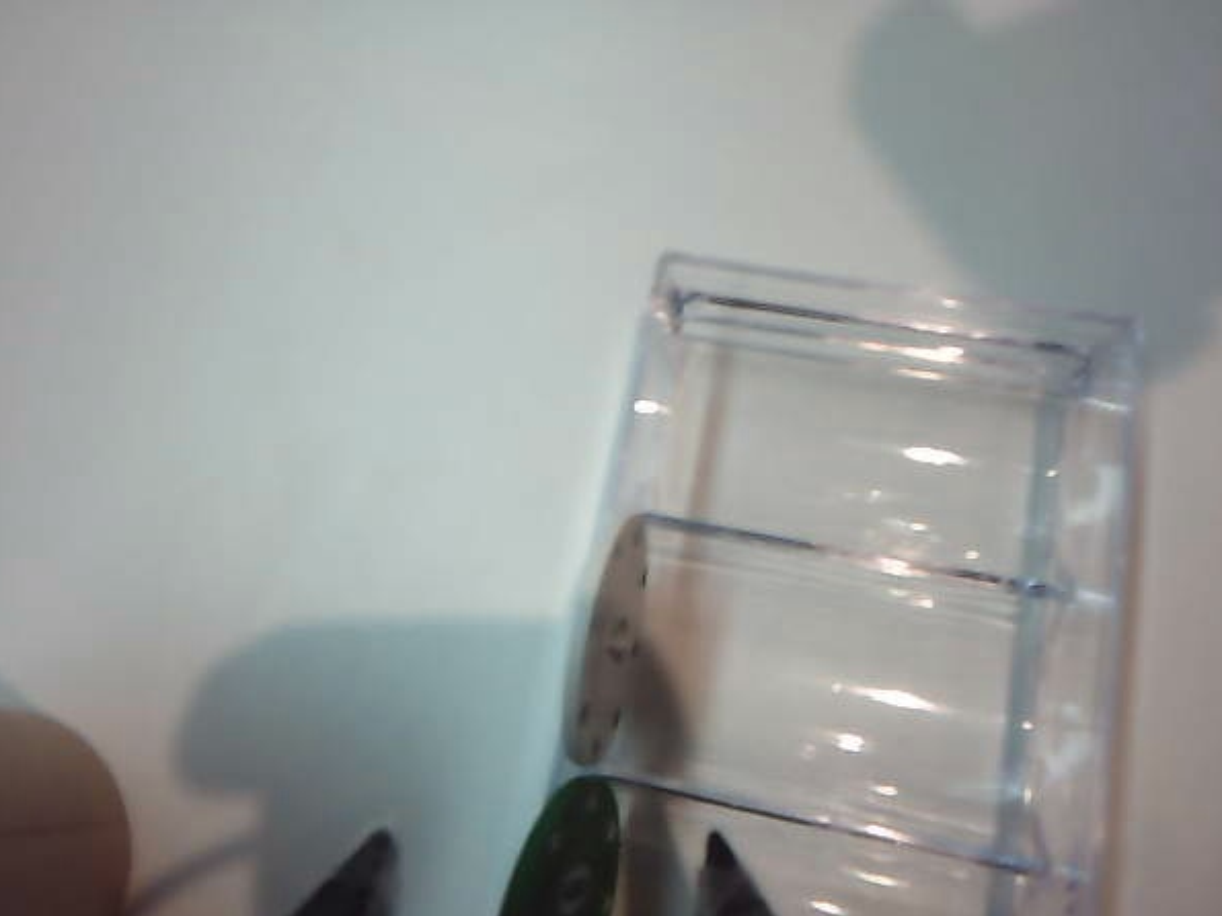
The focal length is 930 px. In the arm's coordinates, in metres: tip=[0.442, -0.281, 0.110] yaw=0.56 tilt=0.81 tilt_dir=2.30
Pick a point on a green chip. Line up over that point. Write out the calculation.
Green chip: pixel (557, 904)
Where the gripper would land: (630, 837)
Error right in the image ≈ -0.007 m
Error up in the image ≈ -0.007 m
Image right, in the arm's axes = (cos(yaw), sin(yaw)) = (cos(0.56), sin(0.56)) = (0.847, 0.531)
Image up, in the arm's axes = (-sin(yaw), cos(yaw)) = (-0.531, 0.847)
Move = error right × image right + error up × image up = -0.007 × (0.847, 0.531) + (-0.007) × (-0.531, 0.847) = (-0.002, -0.010) m
Target = tip + move = (0.442, -0.281) + (-0.002, -0.010) = (0.440, -0.291) m
Length of the move = √((-0.002)² + (-0.010)²) = 0.010 m
Already lined up (within 0.02 m)? 0.010 < 0.02, so yes
